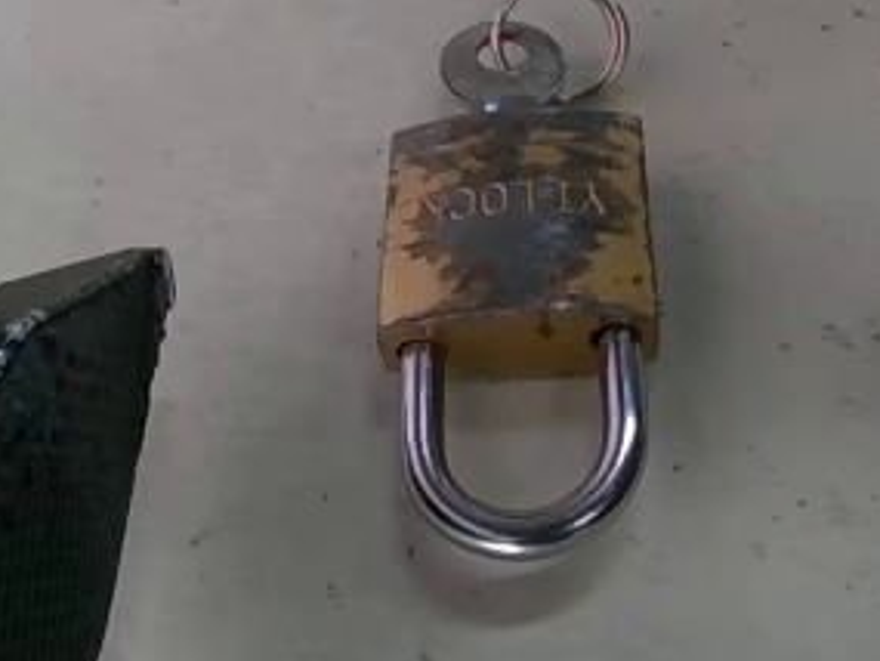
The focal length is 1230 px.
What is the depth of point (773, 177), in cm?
11.2
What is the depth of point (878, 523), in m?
0.092
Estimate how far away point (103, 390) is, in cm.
9.1
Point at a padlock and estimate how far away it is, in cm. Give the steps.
Position in the image: (520, 239)
Opposite edges: (520, 109), (520, 557)
Size in pixels = 557 - 109 = 448 px
True size ≈ 3.8 cm
Depth = focal length * true size / size in pixels = 1230 * 3.8 / 448 = 10.4 cm
